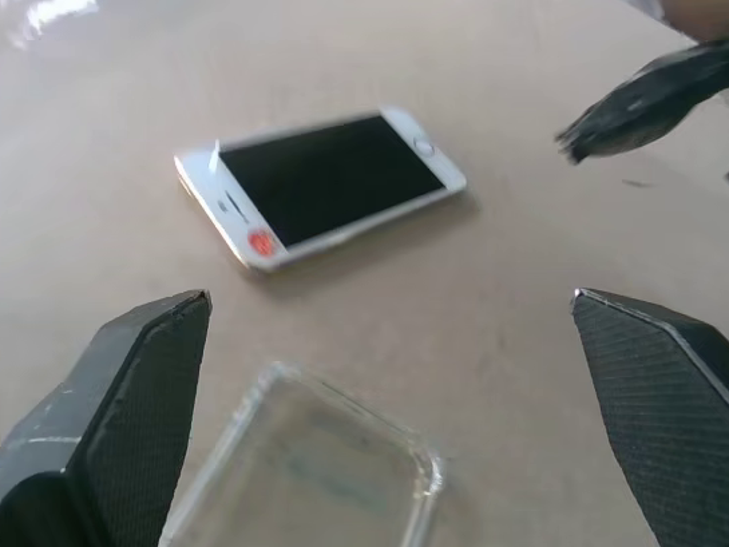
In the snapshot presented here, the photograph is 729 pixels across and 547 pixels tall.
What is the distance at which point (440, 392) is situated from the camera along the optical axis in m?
0.183

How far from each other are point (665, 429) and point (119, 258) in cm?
16.0

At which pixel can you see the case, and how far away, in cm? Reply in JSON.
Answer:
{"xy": [302, 490], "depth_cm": 14.9}

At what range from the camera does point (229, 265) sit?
0.606ft

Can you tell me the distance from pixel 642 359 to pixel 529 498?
0.106 m

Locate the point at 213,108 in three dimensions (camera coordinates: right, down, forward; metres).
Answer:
(-0.065, -0.071, 0.224)

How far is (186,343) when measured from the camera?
0.283 ft

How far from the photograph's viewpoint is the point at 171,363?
0.079 m

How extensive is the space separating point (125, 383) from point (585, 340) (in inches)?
3.11

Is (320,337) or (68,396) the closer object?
(68,396)

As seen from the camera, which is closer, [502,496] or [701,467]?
[701,467]

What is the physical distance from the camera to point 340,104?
25.5 cm

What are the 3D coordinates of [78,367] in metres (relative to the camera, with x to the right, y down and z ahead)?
(-0.037, 0.012, 0.066)

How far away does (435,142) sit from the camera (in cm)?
26.2

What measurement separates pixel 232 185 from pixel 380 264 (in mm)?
65

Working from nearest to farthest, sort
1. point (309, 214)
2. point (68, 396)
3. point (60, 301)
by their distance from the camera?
point (68, 396) → point (60, 301) → point (309, 214)

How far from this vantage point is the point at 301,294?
18.8cm

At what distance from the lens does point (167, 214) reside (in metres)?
0.187

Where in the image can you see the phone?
(324, 183)
